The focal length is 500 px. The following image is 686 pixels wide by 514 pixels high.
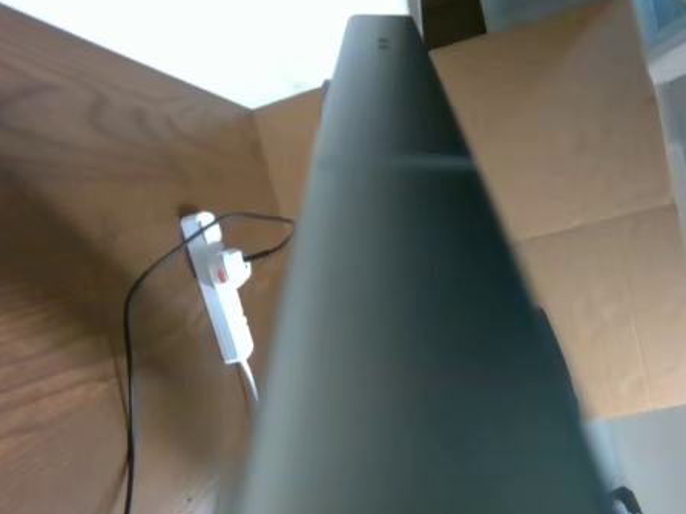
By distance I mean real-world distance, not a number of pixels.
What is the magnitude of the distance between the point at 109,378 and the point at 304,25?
526 millimetres

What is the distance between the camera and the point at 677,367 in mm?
955

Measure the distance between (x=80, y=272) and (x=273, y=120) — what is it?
26.53 inches

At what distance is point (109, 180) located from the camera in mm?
545

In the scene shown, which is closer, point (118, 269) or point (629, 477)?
point (118, 269)

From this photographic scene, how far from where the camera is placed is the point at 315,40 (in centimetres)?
78.0

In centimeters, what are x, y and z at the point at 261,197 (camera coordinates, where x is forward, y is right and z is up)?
(99.7, -15.9, 11.8)

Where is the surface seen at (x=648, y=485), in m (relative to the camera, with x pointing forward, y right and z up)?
(3.272, 2.097, -1.572)

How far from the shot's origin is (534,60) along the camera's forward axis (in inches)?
36.23

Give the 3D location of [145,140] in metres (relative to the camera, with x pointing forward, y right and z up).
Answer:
(0.634, -0.245, 0.145)

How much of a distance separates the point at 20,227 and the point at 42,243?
2.2 centimetres

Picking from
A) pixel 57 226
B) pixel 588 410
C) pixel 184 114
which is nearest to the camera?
pixel 57 226

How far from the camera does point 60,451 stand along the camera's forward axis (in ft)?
1.299

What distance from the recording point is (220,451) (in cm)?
61.6

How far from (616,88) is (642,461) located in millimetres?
3308

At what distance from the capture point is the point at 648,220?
918 mm

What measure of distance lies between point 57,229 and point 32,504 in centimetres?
22.2

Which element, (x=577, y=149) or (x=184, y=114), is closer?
(x=184, y=114)

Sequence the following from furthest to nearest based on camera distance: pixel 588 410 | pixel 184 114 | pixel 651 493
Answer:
pixel 651 493, pixel 588 410, pixel 184 114

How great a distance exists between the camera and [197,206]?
0.727 m

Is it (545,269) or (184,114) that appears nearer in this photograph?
(184,114)

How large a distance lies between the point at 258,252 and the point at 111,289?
41.2cm

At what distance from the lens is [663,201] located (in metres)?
0.906
